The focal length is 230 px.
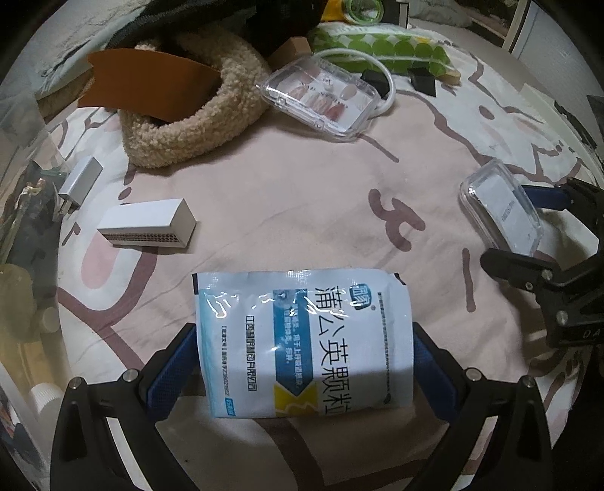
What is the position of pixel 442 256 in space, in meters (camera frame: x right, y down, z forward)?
(0.076, -0.001, 0.106)

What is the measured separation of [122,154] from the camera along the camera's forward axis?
0.511 ft

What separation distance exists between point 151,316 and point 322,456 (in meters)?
0.109

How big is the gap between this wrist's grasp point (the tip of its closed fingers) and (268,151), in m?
0.106

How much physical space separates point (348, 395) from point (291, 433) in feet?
0.100

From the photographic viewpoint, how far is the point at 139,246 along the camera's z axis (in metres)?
0.116

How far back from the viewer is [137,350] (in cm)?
9.6

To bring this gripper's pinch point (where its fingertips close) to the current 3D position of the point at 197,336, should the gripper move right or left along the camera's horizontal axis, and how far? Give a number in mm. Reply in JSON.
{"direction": "left", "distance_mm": 46}

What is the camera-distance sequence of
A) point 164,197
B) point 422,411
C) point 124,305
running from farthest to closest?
point 164,197, point 124,305, point 422,411

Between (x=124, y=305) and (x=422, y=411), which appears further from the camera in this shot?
(x=124, y=305)

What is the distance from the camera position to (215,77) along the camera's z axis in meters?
0.107

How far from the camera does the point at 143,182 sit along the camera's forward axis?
13.7cm

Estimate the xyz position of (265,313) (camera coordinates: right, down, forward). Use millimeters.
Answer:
(-14, 22, 91)

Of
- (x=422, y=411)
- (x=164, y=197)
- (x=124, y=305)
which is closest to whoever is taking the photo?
(x=422, y=411)

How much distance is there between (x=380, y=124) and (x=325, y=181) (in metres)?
0.076

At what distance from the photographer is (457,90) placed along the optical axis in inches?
6.98

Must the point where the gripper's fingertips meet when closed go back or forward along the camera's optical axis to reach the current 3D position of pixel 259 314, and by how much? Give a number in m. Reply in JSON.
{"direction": "back", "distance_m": 0.040}

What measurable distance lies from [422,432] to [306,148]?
0.171 m

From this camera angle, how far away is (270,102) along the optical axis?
0.417ft

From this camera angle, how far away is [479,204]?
10.6 centimetres

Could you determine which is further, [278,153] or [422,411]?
[278,153]

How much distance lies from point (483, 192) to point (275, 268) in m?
0.135

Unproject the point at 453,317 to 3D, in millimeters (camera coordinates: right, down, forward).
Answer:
(76, 29, 94)

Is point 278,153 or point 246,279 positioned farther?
point 278,153

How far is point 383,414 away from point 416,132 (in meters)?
0.184

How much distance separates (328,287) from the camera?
96mm

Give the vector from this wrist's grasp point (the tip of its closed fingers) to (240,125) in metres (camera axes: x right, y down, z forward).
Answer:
(-0.039, -0.124, 0.003)
